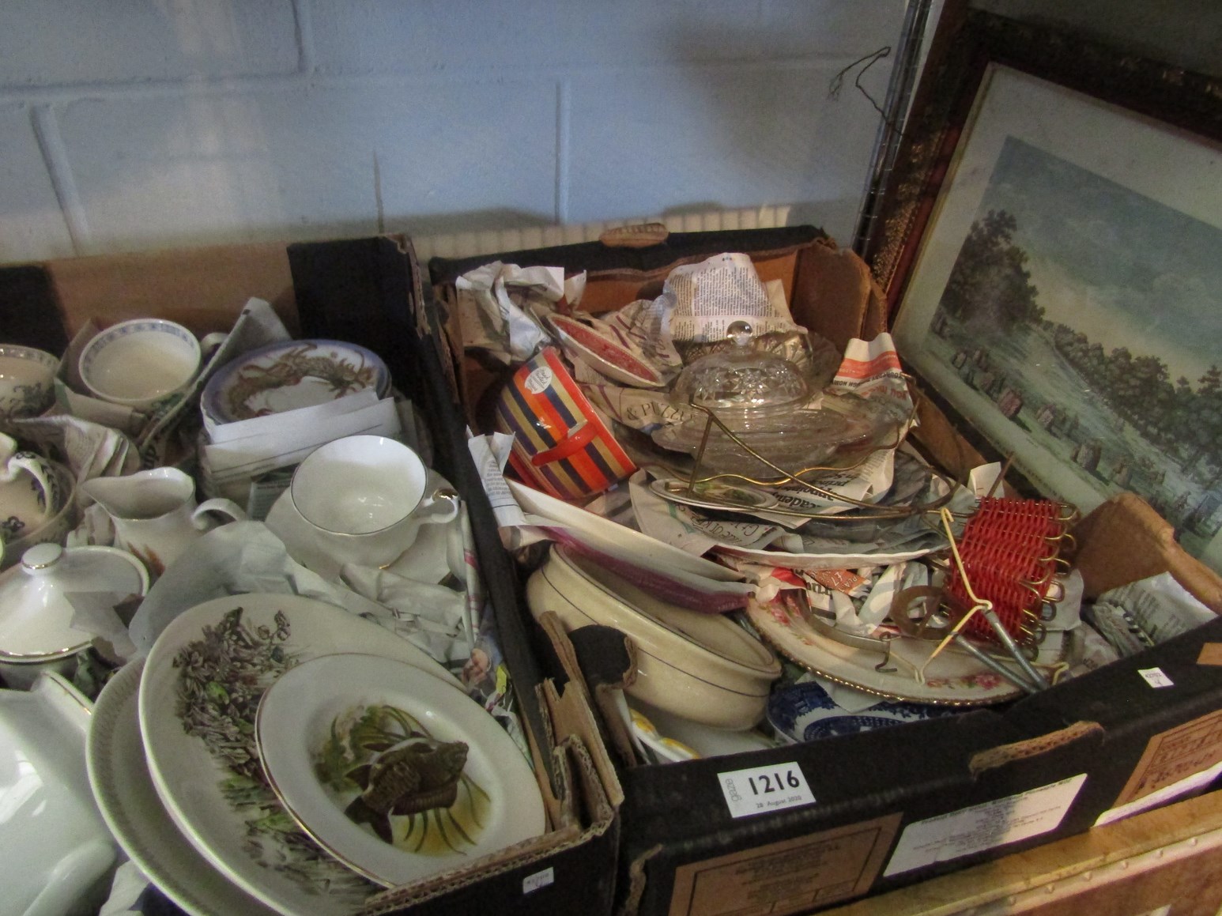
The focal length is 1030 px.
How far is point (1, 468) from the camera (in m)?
0.812
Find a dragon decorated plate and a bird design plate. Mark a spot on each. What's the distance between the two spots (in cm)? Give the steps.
Dragon decorated plate: pixel (291, 378), depth ≈ 92.8 cm
Bird design plate: pixel (393, 768), depth ≈ 69.4 cm
Gap across the image ≈ 31.3 cm
Depth gap = 92.8 - 69.4 = 23.4 cm
Total distance = sqrt(gap across the image^2 + depth gap^2) = sqrt(31.3^2 + 23.4^2) = 39.1 cm
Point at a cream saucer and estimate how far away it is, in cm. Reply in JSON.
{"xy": [328, 564], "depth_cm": 81.1}
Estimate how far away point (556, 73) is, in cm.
100.4
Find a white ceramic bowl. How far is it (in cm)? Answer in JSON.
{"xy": [664, 642], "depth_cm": 72.4}
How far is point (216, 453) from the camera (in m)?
0.855
